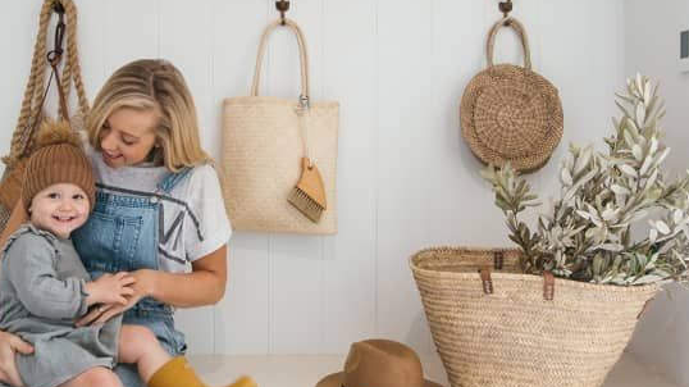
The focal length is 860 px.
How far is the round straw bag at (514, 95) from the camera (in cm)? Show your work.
Opposite edges: (512, 17), (512, 169)
Actual span ≈ 39.5 cm
Apparent span = 169 − 17 = 152 px
Depth = focal length × actual span ÷ apparent span = 860 × 39.5 ÷ 152 = 223.5 cm
